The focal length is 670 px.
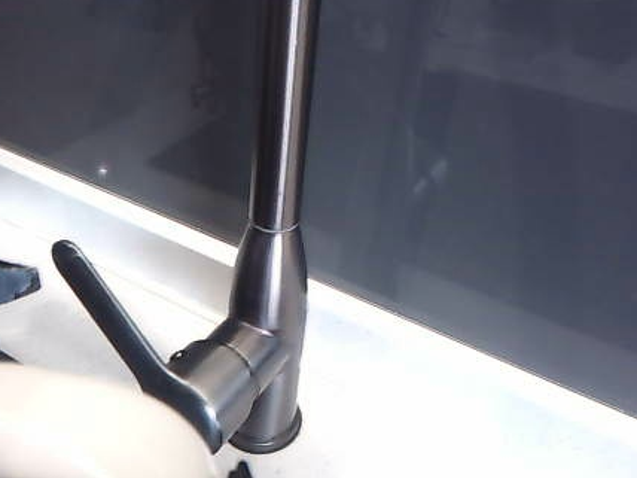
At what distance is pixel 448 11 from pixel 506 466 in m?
0.247

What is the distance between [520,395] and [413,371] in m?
0.060

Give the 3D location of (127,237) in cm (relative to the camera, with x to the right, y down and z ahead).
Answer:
(-13.4, -0.1, 46.6)

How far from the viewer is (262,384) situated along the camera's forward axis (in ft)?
1.118

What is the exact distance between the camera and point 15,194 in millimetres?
507

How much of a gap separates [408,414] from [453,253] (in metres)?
0.111

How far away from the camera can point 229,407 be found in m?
0.313

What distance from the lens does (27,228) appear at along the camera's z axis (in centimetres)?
51.9

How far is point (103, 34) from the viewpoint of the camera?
15.72 inches

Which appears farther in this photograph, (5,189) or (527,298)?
(5,189)

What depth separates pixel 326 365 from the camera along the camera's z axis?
0.437m

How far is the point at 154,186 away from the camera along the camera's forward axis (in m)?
0.447

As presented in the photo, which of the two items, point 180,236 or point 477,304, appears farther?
point 180,236

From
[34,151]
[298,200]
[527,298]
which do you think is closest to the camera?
[298,200]

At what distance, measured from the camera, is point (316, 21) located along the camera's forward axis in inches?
10.15

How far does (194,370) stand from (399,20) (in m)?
0.187

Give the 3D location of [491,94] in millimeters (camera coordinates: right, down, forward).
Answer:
(78, -65, 313)
